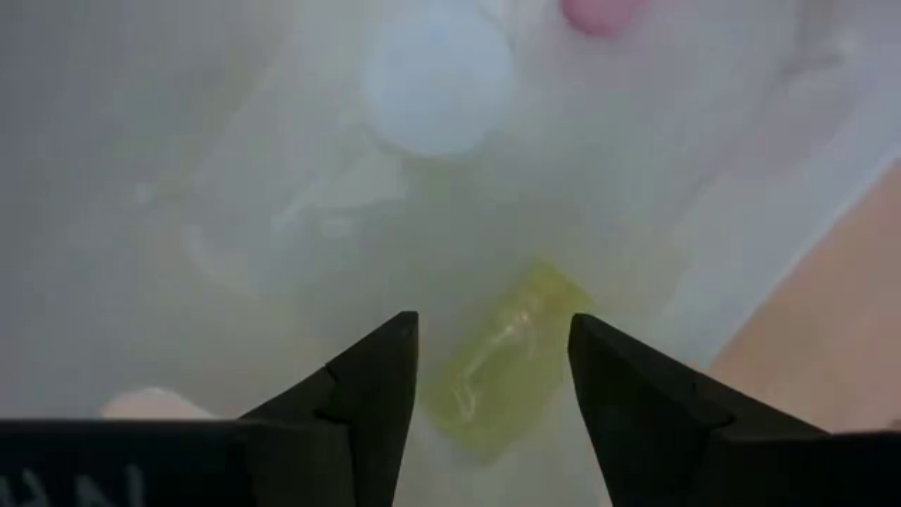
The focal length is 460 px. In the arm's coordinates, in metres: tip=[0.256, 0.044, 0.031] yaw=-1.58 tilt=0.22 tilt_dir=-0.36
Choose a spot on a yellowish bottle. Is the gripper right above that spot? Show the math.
Yellowish bottle: pixel (506, 358)
Where the gripper would land: (477, 301)
Gap right in the picture ≈ 0.009 m
Gap up in the picture ≈ -0.020 m
Picture right, in the arm's axes = (cos(yaw), sin(yaw)) = (cos(-1.58), sin(-1.58)) = (-0.009, -1.000)
Picture up, in the arm's axes = (-sin(yaw), cos(yaw)) = (1.000, -0.009)
Move = gap right · picture right + gap up · picture up = 0.009 · (-0.009, -1.000) + (-0.020) · (1.000, -0.009) = (-0.020, -0.009) m
New position = tip + move = (0.256, 0.044) + (-0.020, -0.009) = (0.236, 0.035) m
Length of the move = √((-0.020)² + (-0.009)²) = 0.022 m
Lined up (within 0.02 m)? 0.022 ≥ 0.02, so no
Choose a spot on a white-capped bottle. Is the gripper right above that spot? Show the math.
White-capped bottle: pixel (434, 73)
Where the gripper would land: (477, 301)
Gap right in the picture ≈ -0.014 m
Gap up in the picture ≈ 0.069 m
Picture right, in the arm's axes = (cos(yaw), sin(yaw)) = (cos(-1.58), sin(-1.58)) = (-0.009, -1.000)
Picture up, in the arm's axes = (-sin(yaw), cos(yaw)) = (1.000, -0.009)
Move = gap right · picture right + gap up · picture up = -0.014 · (-0.009, -1.000) + 0.069 · (1.000, -0.009) = (0.069, 0.013) m
New position = tip + move = (0.256, 0.044) + (0.069, 0.013) = (0.325, 0.057) m
Length of the move = √(0.069² + 0.013²) = 0.070 m
Lined up (within 0.02 m)? 0.070 ≥ 0.02, so no
